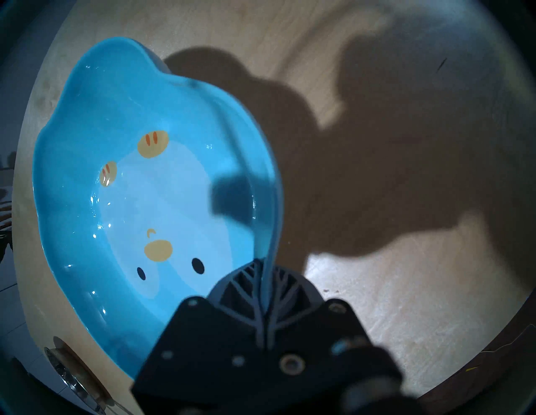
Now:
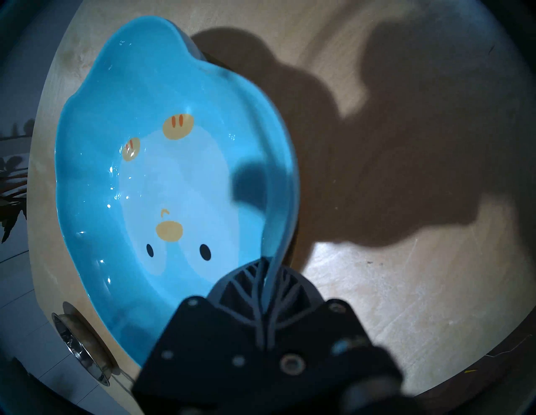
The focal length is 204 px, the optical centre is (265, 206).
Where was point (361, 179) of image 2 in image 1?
[308, 216]
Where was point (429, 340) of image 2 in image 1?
[398, 359]
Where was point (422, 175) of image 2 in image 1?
[364, 208]
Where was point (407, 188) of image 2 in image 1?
[351, 221]
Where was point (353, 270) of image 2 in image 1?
hidden
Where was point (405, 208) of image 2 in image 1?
[351, 240]
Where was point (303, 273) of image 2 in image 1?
hidden
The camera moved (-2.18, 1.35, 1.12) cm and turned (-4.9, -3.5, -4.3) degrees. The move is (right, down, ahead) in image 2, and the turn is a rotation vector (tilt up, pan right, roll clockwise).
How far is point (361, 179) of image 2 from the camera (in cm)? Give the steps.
In image 1: (308, 216)
Lens distortion: small
Without the rotation = (308, 216) rotated by (4.9, 3.5, 4.3) degrees = (321, 202)
Disparity in x = 321 - 361 = -40 px
Pixels from centre = 321 - 265 = 56 px
Depth = (focal length * move right - pixels from centre * move ahead) / disparity = (204 * (-2.18) - 56 * 1.12) / (-40) = (-444.72 - 62.72) / (-40) = -507.44 / (-40) = 12.7 cm
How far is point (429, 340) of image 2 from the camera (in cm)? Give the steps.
In image 1: (398, 359)
Lens distortion: too large to triangulate
Depth by eye ~ 12.7 cm
